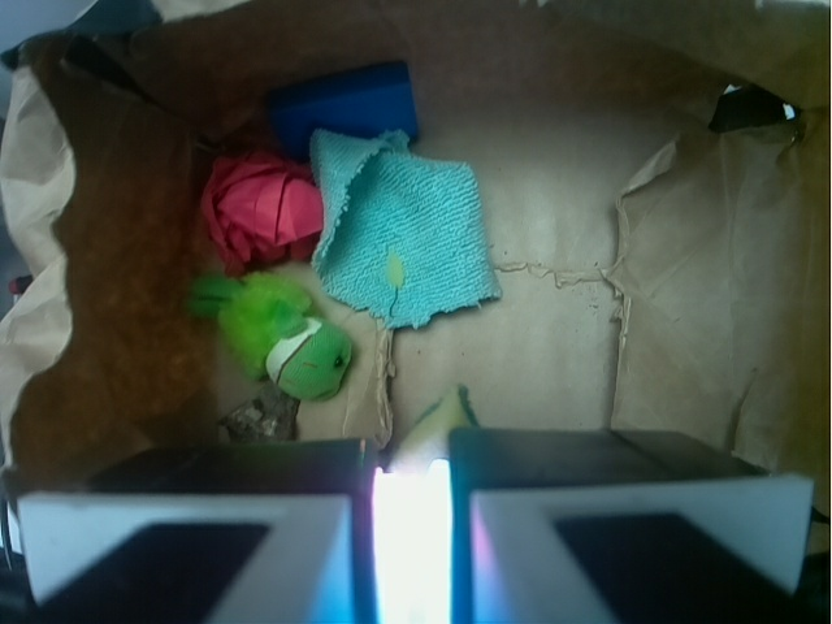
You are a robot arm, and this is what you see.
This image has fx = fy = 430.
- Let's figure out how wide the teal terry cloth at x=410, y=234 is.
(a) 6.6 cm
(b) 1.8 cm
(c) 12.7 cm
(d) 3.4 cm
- a
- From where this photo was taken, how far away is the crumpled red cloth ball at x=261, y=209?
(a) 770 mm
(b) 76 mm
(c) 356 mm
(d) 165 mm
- d
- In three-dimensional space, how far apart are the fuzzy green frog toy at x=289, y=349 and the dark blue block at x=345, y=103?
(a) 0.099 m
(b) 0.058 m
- a
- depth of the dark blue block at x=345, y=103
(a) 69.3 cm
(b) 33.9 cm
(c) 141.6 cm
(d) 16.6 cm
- d
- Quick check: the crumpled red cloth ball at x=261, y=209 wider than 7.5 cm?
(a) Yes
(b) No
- b
